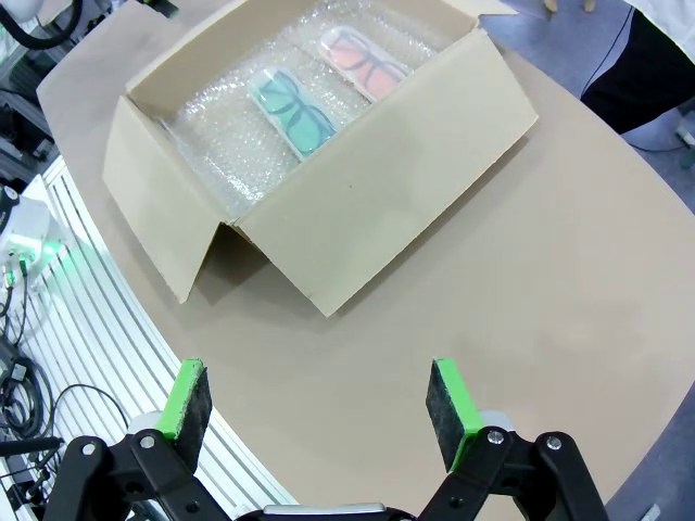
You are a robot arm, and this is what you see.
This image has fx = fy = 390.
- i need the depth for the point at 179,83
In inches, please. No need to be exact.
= 17
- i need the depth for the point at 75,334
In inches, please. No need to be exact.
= 24
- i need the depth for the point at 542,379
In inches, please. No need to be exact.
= 14
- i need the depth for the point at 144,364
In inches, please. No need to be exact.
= 23
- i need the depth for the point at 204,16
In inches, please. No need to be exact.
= 22
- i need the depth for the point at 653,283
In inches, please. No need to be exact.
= 14
